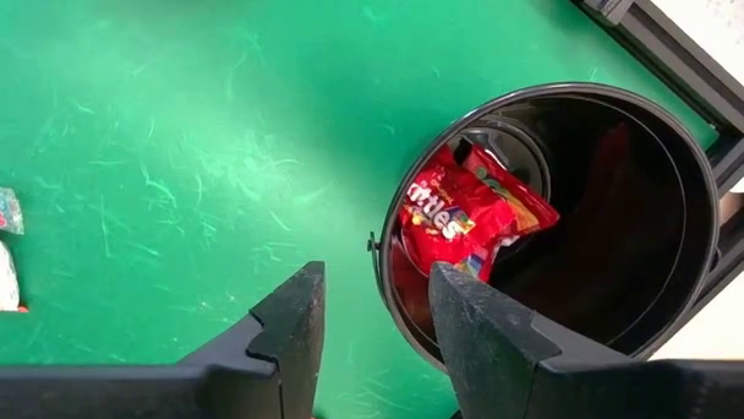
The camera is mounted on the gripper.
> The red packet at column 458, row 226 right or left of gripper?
right
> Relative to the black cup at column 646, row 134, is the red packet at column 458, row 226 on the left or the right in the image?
left
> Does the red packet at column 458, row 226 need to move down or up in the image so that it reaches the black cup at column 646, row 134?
up
